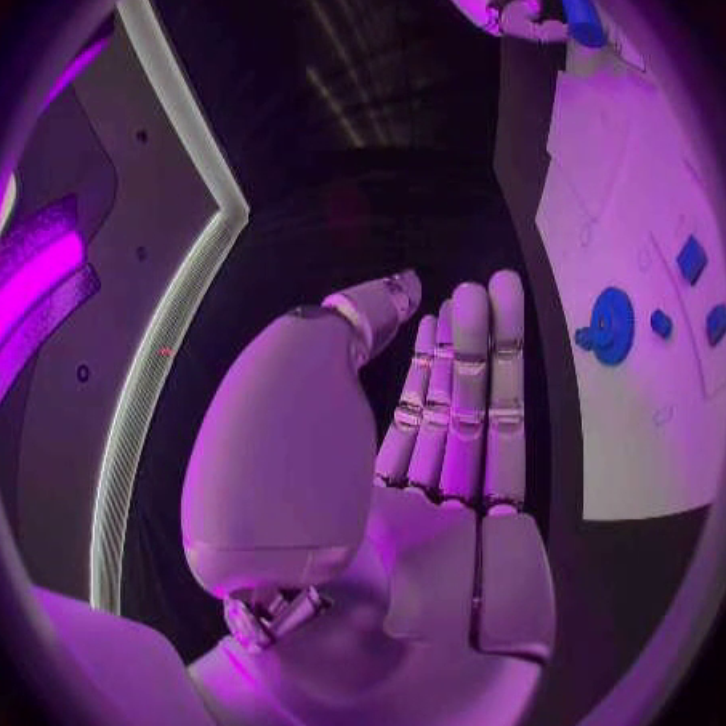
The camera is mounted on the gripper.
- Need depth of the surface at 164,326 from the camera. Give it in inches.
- About 37 in from the camera.
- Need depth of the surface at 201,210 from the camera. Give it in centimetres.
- Maybe 120 cm.
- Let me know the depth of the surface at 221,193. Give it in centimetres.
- Roughly 132 cm.
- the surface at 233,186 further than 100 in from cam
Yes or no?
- no
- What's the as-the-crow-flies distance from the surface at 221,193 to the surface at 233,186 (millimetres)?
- ~121 mm
